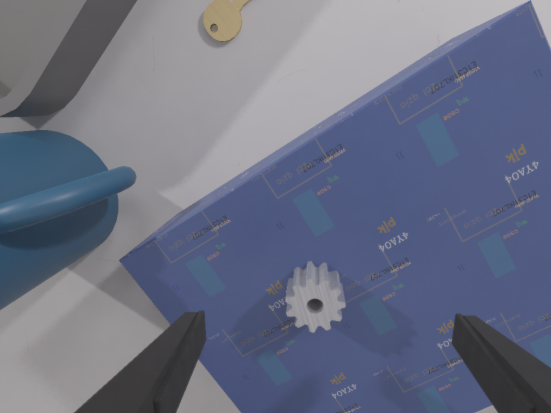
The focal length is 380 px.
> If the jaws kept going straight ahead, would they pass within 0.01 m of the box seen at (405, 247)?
No
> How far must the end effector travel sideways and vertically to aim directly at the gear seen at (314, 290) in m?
0.004 m left; 0.004 m up
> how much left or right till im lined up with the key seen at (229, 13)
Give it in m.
0.043 m left
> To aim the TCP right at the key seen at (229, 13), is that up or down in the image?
Up
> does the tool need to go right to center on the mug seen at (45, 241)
No
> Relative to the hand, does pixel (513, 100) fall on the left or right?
Right
